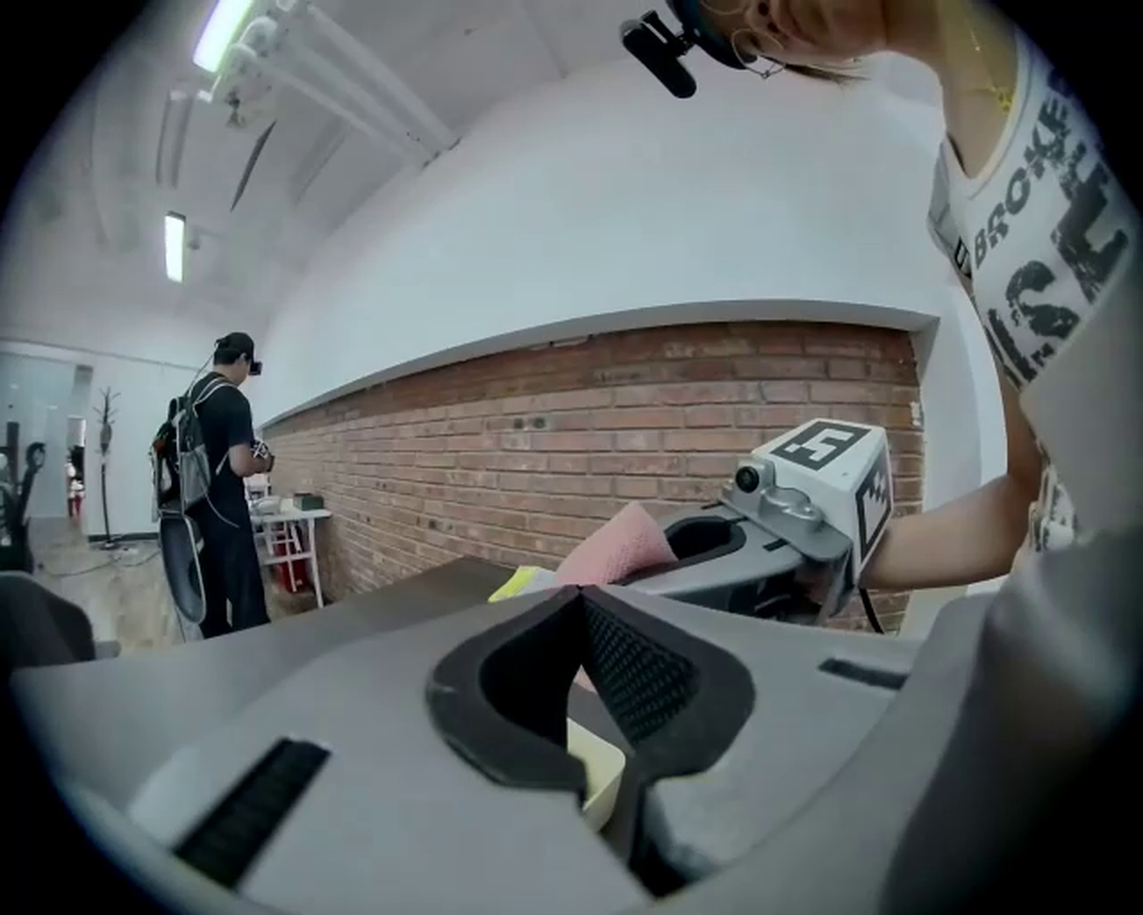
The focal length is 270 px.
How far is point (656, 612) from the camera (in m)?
0.079
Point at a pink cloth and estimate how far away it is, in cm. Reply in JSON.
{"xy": [629, 544], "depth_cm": 13.2}
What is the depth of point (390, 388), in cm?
111.4
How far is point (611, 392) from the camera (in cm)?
71.4
